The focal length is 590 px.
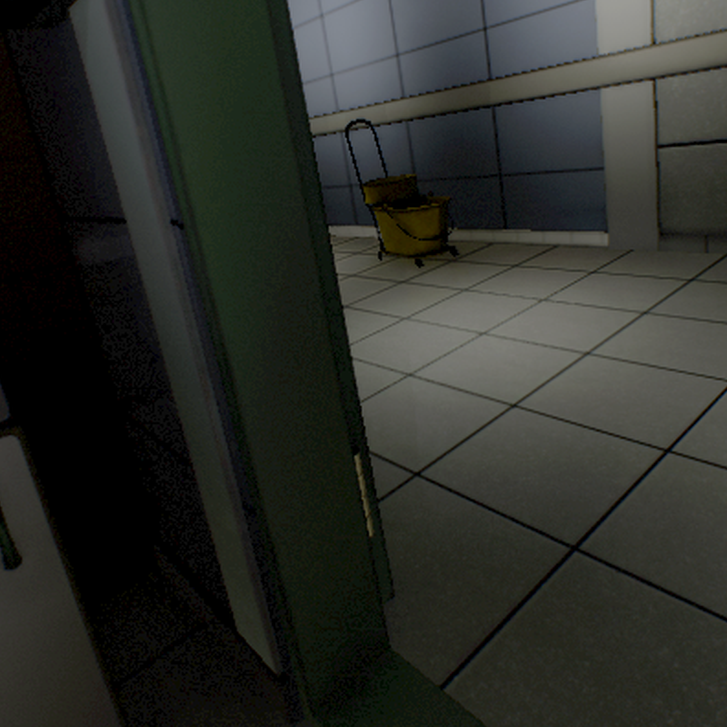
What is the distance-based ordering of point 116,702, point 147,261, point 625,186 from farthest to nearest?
1. point 625,186
2. point 116,702
3. point 147,261

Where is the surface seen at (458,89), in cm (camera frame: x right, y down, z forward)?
(66, -195, 397)

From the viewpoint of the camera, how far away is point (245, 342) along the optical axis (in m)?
0.89

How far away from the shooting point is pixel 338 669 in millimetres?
1182

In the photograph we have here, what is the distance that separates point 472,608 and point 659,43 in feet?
10.0

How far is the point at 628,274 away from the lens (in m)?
3.22

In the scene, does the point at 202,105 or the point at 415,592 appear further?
the point at 415,592

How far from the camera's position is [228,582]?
3.92ft

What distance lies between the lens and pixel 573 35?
3.34 metres

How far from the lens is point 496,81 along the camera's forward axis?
3.75 metres

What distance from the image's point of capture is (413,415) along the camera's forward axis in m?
2.17

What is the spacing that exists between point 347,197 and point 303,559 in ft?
15.4

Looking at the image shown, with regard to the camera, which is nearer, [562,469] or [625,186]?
[562,469]

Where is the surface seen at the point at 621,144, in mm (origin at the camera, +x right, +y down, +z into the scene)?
(1494, -1297, 3397)

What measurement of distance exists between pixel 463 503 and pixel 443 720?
629mm

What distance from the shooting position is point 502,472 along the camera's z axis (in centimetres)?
179

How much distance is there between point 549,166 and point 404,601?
321cm

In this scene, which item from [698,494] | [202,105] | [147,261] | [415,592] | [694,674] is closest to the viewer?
[202,105]

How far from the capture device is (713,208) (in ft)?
10.6

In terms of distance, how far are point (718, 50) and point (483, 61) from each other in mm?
1429

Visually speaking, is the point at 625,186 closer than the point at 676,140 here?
No

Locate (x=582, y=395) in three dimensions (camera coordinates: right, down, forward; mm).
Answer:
(751, 94, 2128)

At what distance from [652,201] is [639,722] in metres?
3.02
